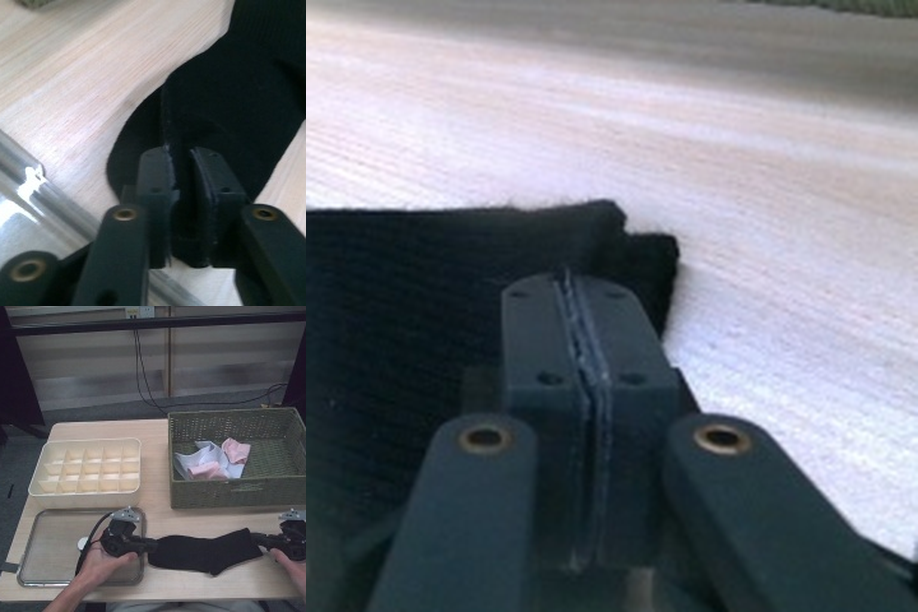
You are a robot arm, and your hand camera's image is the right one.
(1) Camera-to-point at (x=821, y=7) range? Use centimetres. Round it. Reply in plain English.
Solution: It's about 16 centimeters away.
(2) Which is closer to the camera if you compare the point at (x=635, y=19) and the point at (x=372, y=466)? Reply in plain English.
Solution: Going with the point at (x=372, y=466).
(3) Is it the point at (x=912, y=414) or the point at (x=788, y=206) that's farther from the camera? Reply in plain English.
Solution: Farther: the point at (x=788, y=206)
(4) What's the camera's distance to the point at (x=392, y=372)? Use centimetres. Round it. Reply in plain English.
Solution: The point at (x=392, y=372) sits about 11 centimeters away.
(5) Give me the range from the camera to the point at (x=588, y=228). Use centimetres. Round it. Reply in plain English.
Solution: I'd estimate 12 centimeters.
